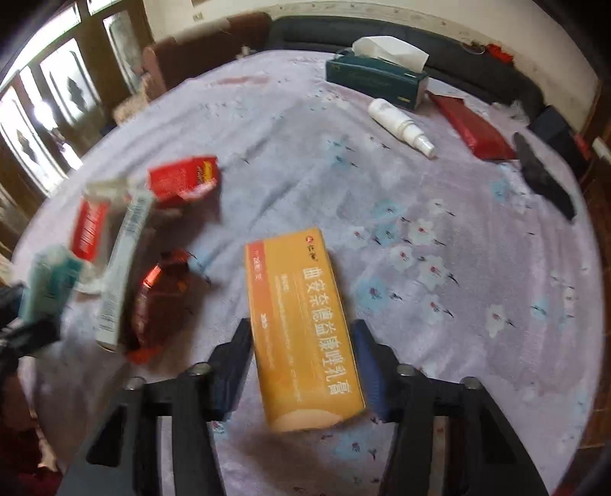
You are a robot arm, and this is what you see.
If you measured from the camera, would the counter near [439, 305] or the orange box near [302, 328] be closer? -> the orange box
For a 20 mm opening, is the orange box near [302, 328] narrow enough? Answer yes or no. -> no
